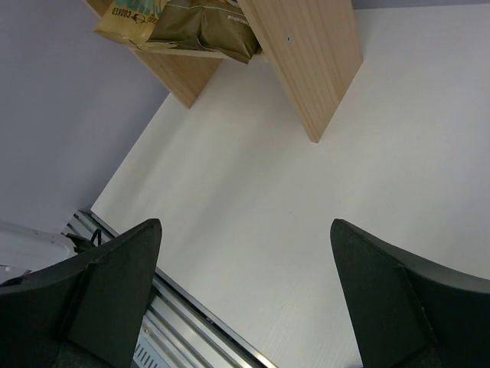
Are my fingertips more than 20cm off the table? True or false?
true
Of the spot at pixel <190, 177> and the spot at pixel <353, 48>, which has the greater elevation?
the spot at pixel <353, 48>
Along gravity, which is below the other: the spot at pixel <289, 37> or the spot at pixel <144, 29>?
the spot at pixel <289, 37>
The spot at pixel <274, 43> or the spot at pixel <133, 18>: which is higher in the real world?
the spot at pixel <133, 18>
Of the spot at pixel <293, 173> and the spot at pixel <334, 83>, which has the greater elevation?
the spot at pixel <334, 83>
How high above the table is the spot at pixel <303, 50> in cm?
approx. 16.9cm
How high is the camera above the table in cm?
approx. 46.3cm
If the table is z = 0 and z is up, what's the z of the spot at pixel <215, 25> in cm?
approx. 26.1cm
